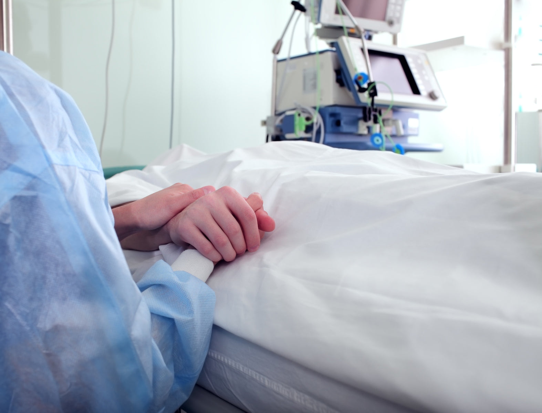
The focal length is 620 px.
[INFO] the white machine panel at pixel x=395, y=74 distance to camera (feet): 6.5
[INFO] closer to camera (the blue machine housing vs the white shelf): blue machine housing
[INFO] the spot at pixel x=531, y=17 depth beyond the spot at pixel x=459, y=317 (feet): 5.0
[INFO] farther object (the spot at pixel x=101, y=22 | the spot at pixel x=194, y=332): spot at pixel x=101, y=22
